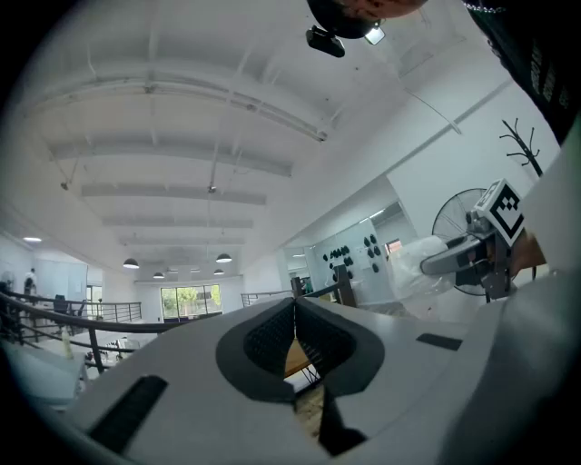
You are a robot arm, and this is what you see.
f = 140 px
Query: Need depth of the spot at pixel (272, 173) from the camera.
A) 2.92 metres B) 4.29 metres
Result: A) 2.92 metres
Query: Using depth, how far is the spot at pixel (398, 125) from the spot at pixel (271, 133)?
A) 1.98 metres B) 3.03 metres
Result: A) 1.98 metres
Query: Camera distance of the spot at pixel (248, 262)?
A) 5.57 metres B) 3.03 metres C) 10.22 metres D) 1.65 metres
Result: A) 5.57 metres
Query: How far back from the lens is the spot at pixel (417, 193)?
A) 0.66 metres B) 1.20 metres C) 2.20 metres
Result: B) 1.20 metres
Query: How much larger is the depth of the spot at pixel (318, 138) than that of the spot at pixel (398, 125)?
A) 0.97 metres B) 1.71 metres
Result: A) 0.97 metres
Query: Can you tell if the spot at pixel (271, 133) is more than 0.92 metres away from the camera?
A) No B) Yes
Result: B) Yes
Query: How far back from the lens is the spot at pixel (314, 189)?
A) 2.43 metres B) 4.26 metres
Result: A) 2.43 metres
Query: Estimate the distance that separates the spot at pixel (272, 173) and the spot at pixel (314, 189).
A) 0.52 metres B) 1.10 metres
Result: B) 1.10 metres
